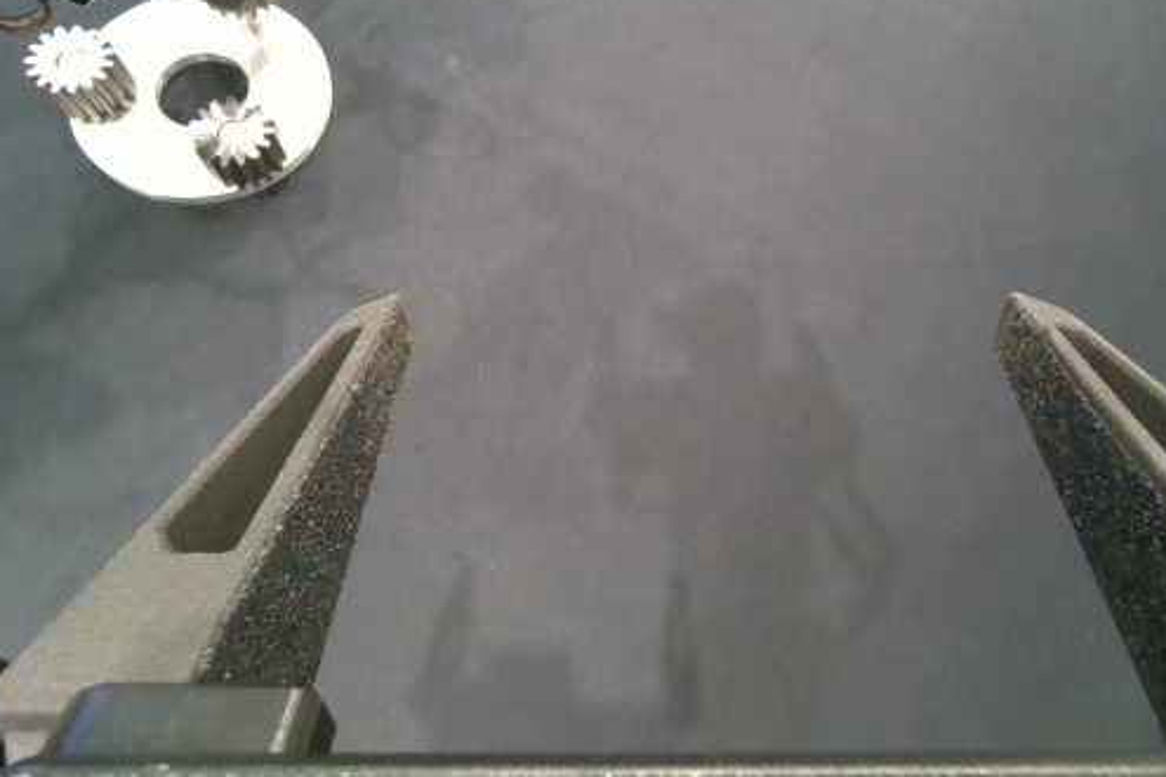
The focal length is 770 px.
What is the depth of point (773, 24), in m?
0.511
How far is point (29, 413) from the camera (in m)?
0.374
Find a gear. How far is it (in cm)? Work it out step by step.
Location: (81, 71)
Edge pixels: (57, 100), (111, 45)
Size in the image = √((111 − 57)² + (100 − 45)²) = 77 px
Real size ≈ 4.0 cm
Distance = focal length × real size / size in the image = 770 × 4.0 / 77 = 40.0 cm
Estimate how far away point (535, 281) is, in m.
0.431
